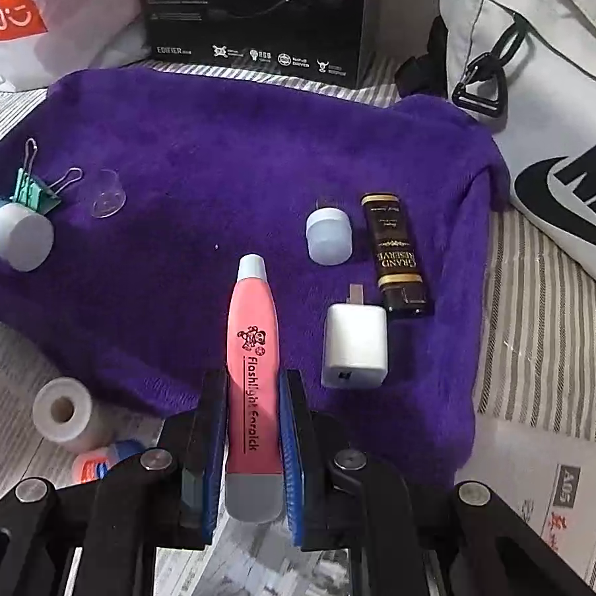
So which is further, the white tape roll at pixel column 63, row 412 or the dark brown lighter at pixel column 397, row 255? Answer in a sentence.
My answer is the dark brown lighter.
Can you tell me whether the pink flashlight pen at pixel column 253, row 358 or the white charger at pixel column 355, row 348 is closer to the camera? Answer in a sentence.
Pretty sure it's the pink flashlight pen.
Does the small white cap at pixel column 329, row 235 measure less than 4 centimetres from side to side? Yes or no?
Yes.
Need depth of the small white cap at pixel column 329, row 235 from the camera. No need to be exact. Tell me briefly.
Maybe 20 centimetres.
